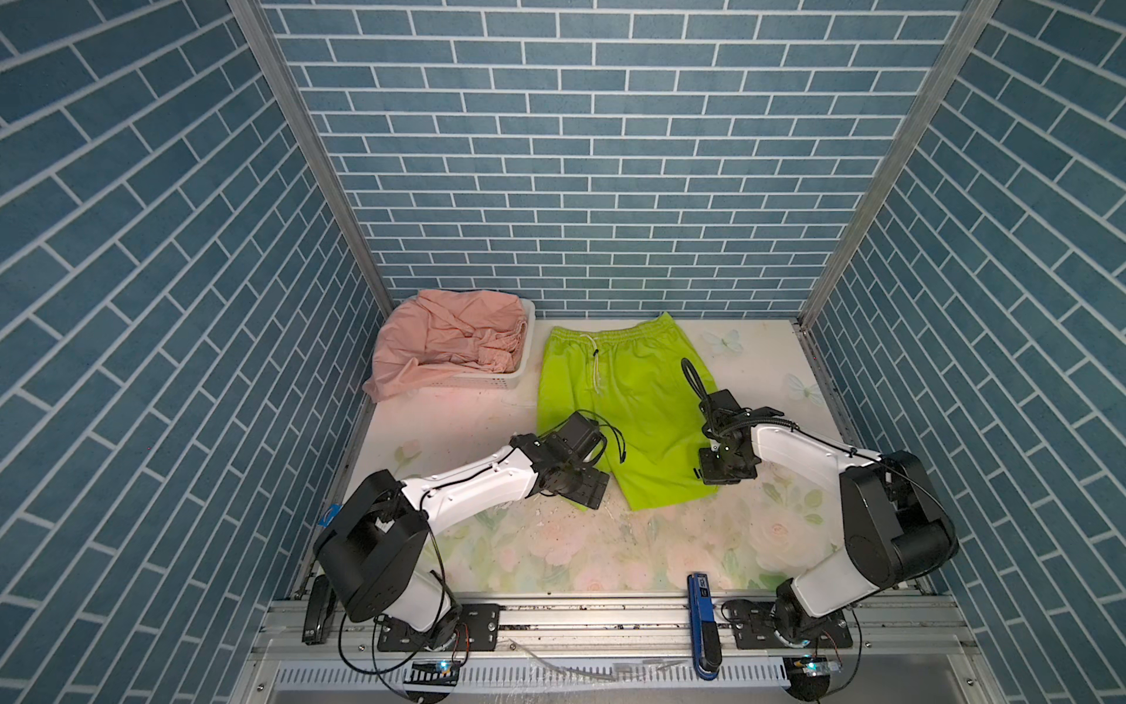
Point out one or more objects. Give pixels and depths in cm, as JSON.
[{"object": "black stapler", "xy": [320, 608], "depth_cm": 73.7}, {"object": "blue handheld tool", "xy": [707, 653], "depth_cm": 68.4}]
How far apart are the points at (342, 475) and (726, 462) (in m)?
0.848
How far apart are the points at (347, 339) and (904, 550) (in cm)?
111.4
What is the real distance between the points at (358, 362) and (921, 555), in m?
1.153
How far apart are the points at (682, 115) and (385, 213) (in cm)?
70.3
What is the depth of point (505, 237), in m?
1.079
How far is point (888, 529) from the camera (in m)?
0.460
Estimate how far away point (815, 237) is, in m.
1.075
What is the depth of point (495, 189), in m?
0.986
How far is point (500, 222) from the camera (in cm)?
104.4
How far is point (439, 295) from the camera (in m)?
1.159
